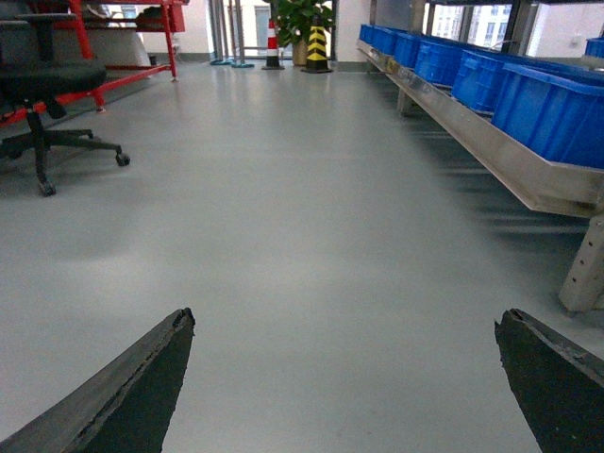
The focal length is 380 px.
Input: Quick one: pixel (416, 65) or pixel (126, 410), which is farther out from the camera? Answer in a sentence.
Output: The farther one is pixel (416, 65).
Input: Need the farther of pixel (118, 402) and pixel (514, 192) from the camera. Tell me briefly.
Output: Probably pixel (514, 192).
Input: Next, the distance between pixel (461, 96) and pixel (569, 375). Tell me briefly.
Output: Close to 57.6in.
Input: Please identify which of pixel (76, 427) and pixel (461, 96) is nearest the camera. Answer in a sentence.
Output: Pixel (76, 427) is closer.
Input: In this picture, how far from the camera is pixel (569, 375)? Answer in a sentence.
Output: That's 2.9in.
